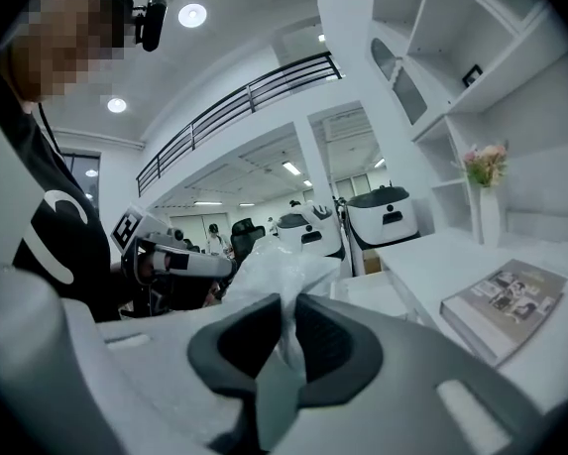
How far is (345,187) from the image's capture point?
5.913 meters

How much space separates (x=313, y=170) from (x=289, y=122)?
2.735 ft

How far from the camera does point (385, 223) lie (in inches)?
40.05

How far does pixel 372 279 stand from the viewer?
0.715 m

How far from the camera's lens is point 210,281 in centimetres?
16.7

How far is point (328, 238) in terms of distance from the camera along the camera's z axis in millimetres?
1199

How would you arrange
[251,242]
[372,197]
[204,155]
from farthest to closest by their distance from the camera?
[204,155] → [251,242] → [372,197]

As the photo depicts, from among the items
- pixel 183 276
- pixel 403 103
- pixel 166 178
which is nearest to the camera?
pixel 183 276

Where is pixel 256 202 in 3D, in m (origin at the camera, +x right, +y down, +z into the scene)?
(-1.046, -0.927, 5.525)

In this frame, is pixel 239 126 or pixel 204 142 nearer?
pixel 239 126

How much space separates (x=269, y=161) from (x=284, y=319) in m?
3.848

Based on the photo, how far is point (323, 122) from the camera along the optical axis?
89.76 inches

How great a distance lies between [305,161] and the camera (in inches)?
75.00

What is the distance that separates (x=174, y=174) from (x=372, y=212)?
144.02 inches

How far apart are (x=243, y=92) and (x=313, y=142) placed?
1.900 metres

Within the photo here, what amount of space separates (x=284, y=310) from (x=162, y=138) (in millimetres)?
5159

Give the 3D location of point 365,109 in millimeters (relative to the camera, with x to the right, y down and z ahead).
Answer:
(1105, -1602, 1542)

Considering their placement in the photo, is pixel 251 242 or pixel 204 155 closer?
pixel 251 242

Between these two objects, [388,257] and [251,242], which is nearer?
[388,257]

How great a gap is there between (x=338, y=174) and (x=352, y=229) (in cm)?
512.8

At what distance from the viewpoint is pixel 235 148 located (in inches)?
87.53

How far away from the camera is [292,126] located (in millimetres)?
2006

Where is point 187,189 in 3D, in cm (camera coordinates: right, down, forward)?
(-267.0, -101.7, 368.5)
